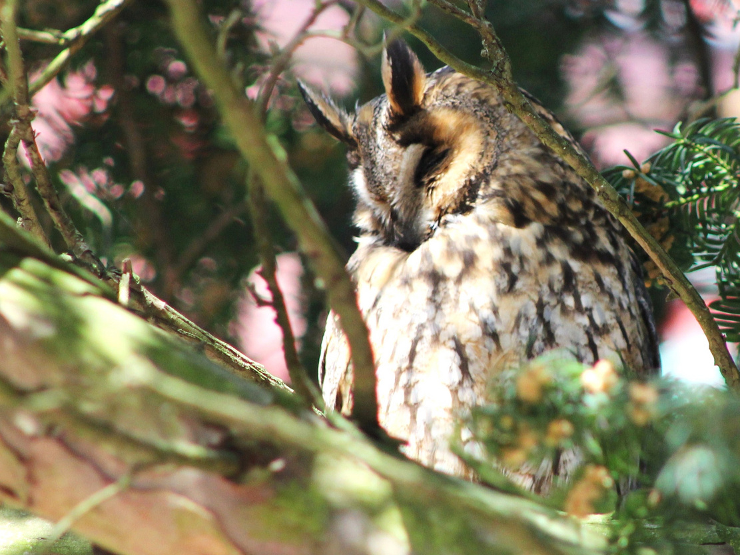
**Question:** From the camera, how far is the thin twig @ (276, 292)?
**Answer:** roughly 547 millimetres

